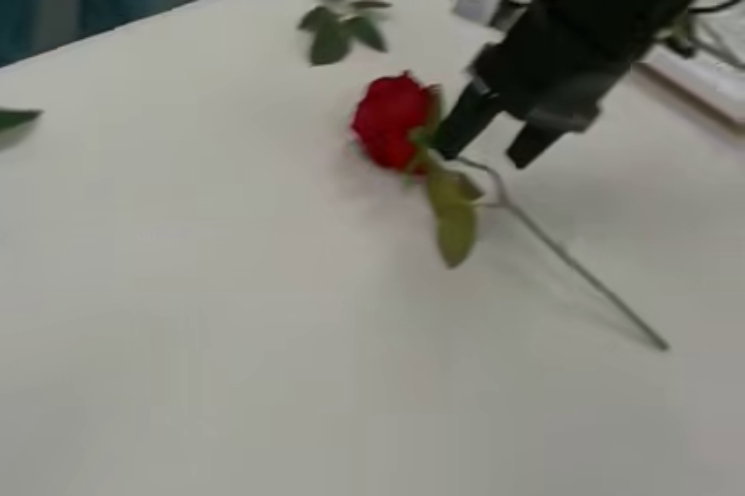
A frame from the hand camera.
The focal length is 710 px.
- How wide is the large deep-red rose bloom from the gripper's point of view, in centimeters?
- 5.2 cm.
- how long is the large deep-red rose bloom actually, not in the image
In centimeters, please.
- 7.7 cm.
